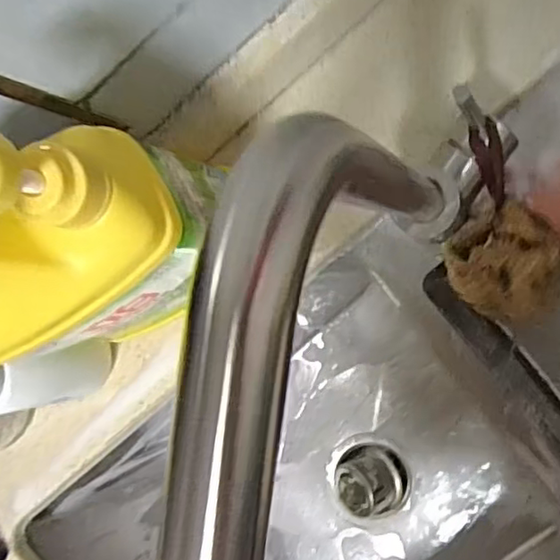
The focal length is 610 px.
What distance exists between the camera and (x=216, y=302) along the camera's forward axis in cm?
13.3

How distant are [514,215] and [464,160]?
0.160 ft

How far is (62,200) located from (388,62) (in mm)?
257

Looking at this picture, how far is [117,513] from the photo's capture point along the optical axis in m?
0.639

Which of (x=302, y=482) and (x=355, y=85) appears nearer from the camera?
(x=355, y=85)

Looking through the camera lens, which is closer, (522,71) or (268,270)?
(268,270)

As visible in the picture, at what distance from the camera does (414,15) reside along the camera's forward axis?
0.424m

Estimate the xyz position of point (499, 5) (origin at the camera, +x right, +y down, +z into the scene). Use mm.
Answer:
(150, -186, 402)

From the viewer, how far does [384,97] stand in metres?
0.430

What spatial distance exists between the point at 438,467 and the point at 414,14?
17.63 inches

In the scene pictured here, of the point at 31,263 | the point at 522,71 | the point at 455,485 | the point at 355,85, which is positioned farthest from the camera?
the point at 455,485

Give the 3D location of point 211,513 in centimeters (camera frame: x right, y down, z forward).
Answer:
(-1.4, 5.1, 13.7)

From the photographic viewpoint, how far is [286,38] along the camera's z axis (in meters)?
0.406

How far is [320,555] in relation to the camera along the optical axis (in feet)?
2.259

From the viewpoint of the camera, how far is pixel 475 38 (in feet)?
1.342

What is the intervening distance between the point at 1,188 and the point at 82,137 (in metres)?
0.061

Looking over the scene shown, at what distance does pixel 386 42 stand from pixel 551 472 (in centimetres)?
33.1

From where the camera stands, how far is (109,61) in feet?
1.158

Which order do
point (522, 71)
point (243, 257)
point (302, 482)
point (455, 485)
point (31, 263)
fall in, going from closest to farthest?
point (243, 257), point (31, 263), point (522, 71), point (455, 485), point (302, 482)

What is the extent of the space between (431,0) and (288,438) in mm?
472

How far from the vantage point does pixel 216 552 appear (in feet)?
0.454

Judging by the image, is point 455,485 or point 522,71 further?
point 455,485

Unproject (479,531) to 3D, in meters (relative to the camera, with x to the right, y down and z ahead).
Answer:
(0.215, 0.276, 0.613)
